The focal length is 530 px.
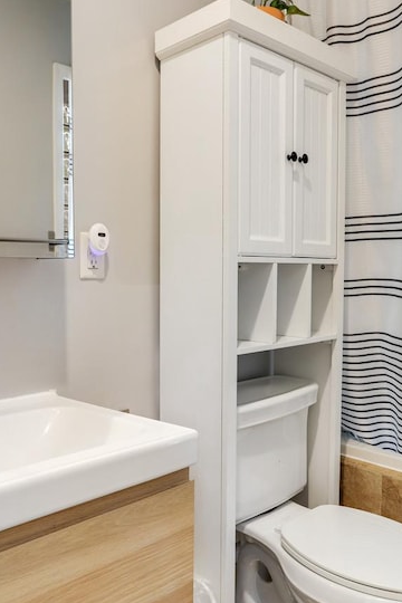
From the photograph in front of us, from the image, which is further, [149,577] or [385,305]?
[385,305]

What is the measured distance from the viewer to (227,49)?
1.30m

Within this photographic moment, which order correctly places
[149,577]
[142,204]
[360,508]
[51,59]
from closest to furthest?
1. [149,577]
2. [51,59]
3. [142,204]
4. [360,508]

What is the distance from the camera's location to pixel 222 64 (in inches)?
51.5

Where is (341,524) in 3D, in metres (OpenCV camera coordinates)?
(0.38, 0.60, 1.45)

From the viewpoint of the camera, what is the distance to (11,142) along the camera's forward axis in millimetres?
1154

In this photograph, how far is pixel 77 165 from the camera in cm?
131

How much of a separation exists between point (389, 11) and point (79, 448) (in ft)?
5.23

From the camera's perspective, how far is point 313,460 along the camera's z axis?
1.78 m

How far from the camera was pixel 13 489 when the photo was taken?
26.4 inches

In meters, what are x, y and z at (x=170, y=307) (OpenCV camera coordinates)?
(-0.09, 0.02, 1.46)

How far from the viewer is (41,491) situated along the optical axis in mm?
702

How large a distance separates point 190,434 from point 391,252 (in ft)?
3.50

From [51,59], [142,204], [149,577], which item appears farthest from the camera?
[142,204]

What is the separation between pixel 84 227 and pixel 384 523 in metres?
1.13

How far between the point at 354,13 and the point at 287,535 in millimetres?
1617

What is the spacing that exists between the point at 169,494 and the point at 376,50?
4.98 feet

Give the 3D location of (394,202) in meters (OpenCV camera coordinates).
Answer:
(0.61, -0.31, 1.70)

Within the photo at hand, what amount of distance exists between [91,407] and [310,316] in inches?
31.8

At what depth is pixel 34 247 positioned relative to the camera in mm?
1182

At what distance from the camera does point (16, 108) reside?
1158mm

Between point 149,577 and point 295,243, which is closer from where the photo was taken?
point 149,577
